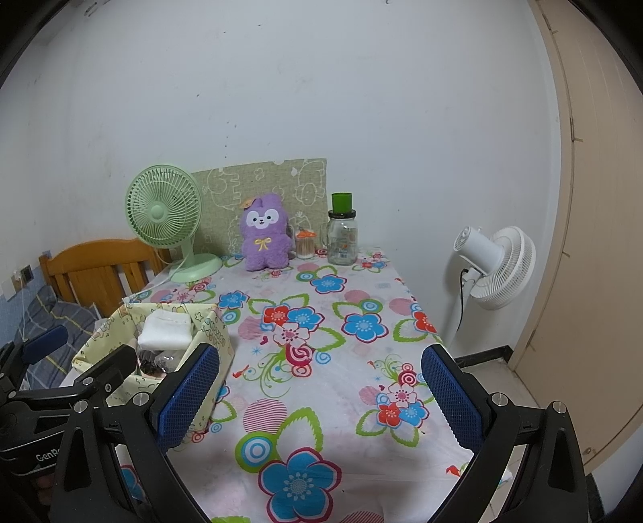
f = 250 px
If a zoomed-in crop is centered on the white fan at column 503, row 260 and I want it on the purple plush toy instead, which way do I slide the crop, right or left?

Left.

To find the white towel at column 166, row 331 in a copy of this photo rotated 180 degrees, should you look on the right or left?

Right.

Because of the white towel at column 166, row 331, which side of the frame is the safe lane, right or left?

Right.

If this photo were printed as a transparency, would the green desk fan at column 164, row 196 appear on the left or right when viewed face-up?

Left.

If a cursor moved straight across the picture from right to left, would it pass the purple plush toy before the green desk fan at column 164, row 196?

Yes.

